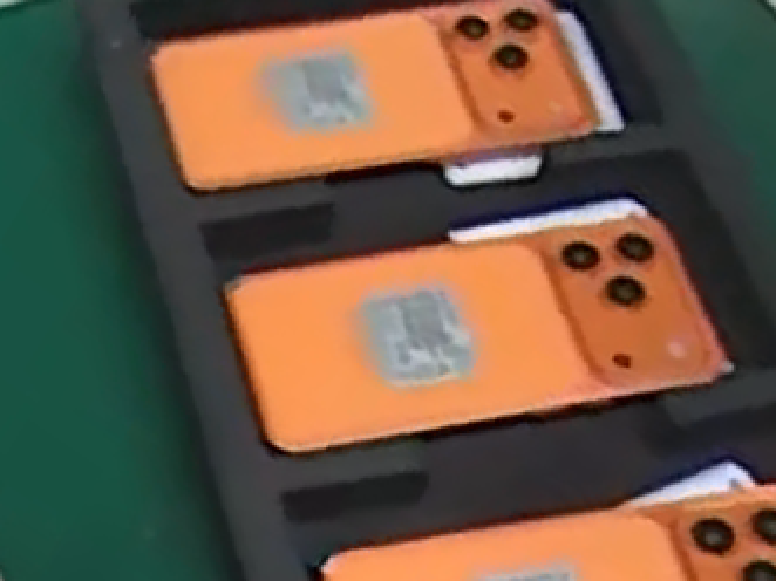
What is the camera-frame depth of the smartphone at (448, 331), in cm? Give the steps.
Edge pixels: (244, 372), (699, 297)
True span parallel to the image plane ≈ 16.2 cm
Span in the image = √((699 - 244)² + (372 - 297)²) = 461 px
Focal length ≈ 1840 px
Distance from the camera = focal length · true span / span in the image = 1840 · 16.2 / 461 = 64.7 cm
